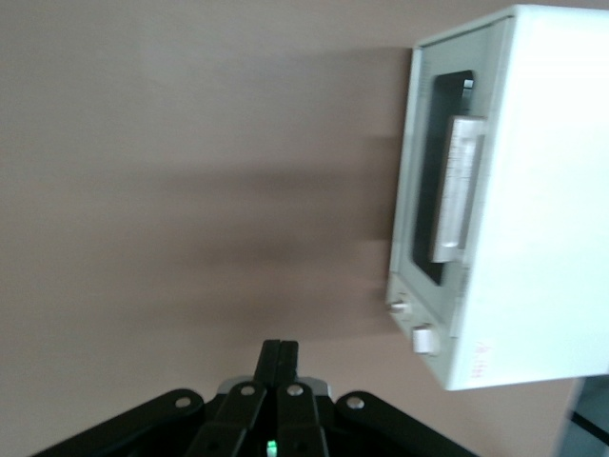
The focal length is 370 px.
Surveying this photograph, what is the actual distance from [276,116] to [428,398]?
0.556 metres

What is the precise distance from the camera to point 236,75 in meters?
0.439

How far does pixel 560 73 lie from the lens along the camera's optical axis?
291mm

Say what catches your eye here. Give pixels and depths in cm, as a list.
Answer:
- door (430, 182): 41.4 cm

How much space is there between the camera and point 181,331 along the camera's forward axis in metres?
0.530

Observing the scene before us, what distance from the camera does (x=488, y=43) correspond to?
1.005 ft

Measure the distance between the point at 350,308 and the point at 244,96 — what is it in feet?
1.126

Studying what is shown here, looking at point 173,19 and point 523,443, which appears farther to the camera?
point 523,443

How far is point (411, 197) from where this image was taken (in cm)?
47.3

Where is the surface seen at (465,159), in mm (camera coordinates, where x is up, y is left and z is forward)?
(61, -137, 320)

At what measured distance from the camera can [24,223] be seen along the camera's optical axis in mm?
446

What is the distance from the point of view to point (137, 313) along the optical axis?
0.509 metres

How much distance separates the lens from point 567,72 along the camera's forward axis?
292mm

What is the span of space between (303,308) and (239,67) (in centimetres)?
34.4

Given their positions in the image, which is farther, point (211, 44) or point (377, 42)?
point (377, 42)

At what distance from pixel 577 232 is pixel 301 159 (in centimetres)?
31.4

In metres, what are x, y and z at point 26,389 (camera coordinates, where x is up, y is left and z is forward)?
(-0.227, 0.399, 0.514)

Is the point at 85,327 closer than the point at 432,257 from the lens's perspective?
No
